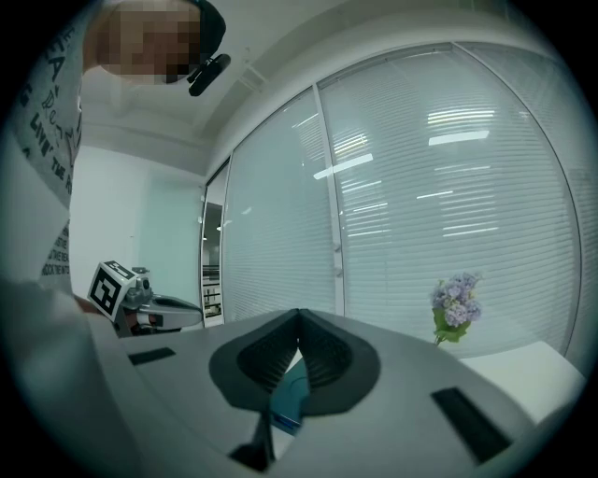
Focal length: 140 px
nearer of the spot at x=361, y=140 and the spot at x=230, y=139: The spot at x=361, y=140
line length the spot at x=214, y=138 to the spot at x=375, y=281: 3.20 m
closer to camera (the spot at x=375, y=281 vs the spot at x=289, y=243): The spot at x=375, y=281
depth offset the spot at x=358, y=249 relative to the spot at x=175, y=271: -0.91 m
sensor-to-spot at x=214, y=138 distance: 2.07 m
